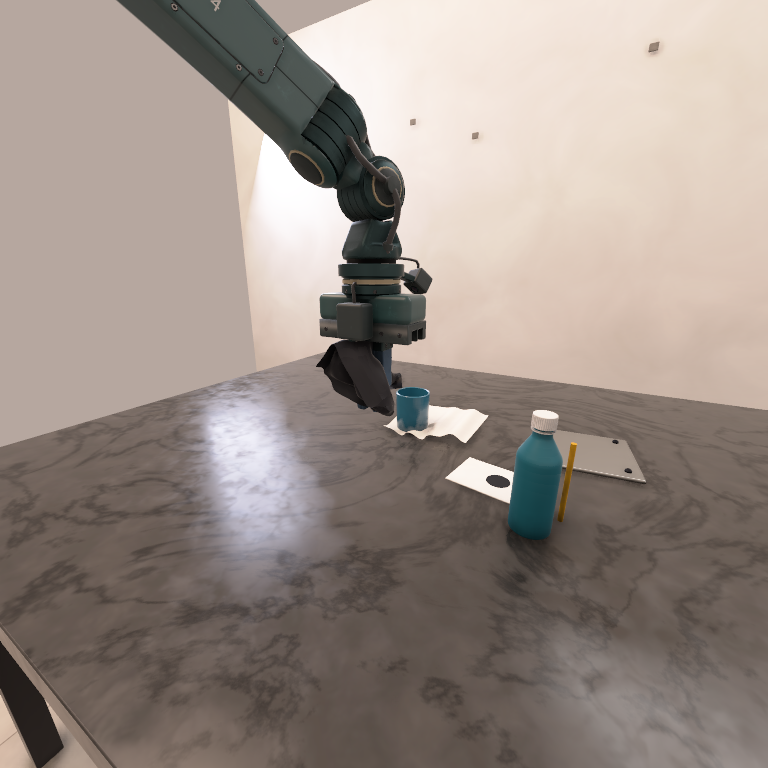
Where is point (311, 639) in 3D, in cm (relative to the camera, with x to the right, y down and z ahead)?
(-7.5, 26.3, 36.4)

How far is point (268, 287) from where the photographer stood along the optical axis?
2354mm

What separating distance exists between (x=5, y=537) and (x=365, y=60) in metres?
2.16

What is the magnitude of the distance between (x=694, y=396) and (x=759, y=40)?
1.16 metres

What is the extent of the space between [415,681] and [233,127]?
2760 millimetres

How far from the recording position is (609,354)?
59.39 inches

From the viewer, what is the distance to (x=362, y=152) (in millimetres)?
317

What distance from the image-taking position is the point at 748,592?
420mm

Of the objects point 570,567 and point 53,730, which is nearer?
point 570,567

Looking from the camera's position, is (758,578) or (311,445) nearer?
(758,578)

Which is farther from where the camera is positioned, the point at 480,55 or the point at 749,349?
the point at 480,55

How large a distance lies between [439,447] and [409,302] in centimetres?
48.7

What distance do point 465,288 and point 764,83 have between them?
111.8 centimetres

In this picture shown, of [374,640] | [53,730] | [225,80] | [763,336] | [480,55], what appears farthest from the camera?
[480,55]

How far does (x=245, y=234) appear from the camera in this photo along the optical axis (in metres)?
2.33

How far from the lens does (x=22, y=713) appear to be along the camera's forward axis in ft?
2.58

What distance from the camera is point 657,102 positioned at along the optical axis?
4.075ft

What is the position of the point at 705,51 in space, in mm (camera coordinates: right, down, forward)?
(1052, -1088, 1158)

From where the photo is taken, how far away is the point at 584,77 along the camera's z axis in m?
1.32

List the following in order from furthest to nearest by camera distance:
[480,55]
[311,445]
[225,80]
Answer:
1. [480,55]
2. [311,445]
3. [225,80]

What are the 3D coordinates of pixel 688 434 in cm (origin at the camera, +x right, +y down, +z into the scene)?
(71.9, 11.9, 83.6)

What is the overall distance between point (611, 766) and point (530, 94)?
1.89 m

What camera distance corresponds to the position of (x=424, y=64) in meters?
1.56
